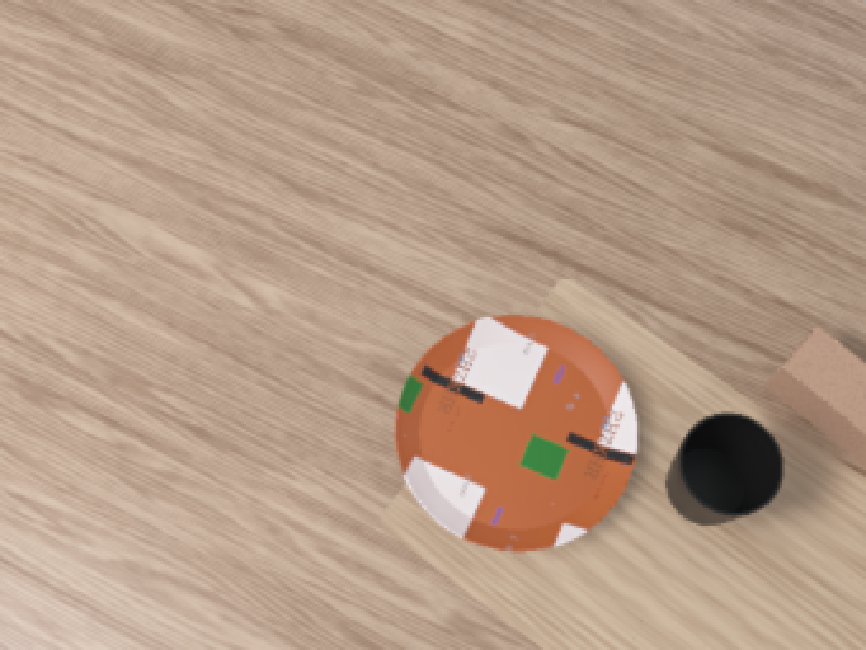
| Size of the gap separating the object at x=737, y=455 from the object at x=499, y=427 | 0.026 metres |
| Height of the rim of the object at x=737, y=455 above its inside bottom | 0.076 metres |
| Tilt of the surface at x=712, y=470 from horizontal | 0 degrees |
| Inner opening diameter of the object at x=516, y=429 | 0.179 metres |
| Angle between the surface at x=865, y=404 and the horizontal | 0 degrees |
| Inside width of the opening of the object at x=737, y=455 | 0.068 metres |
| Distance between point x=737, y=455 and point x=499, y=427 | 0.178 metres |
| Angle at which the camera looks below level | 71 degrees |
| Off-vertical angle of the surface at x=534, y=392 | 90 degrees |
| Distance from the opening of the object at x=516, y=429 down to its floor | 0.013 metres |
